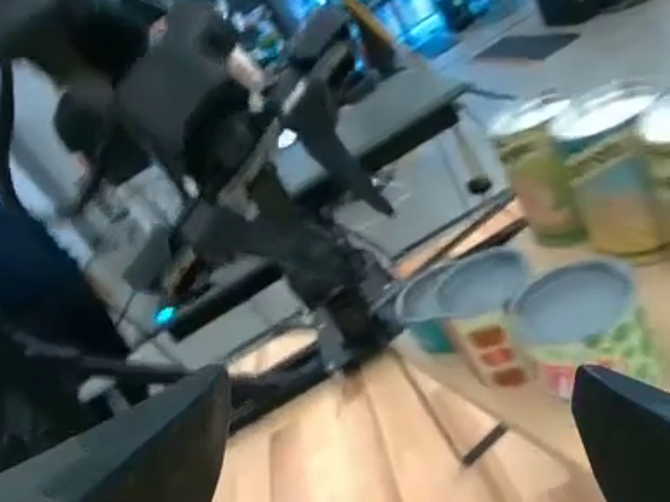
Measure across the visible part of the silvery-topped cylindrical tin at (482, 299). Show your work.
Actual span ≈ 8.2 cm
Endpoints: (482, 252), (484, 383)
Apparent span = √((484 − 482)² + (383 − 252)²) = 131 px
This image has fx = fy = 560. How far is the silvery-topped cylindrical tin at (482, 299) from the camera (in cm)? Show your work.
Distance from the camera = focal length × actual span ÷ apparent span = 560 × 8.2 ÷ 131 = 35.1 cm
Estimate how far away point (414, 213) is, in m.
3.018
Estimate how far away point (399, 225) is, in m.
3.000
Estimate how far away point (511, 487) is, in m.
0.455
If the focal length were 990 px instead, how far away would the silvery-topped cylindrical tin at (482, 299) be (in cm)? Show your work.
Distance from the camera = focal length × actual span ÷ apparent span = 990 × 8.2 ÷ 131 = 62.0 cm
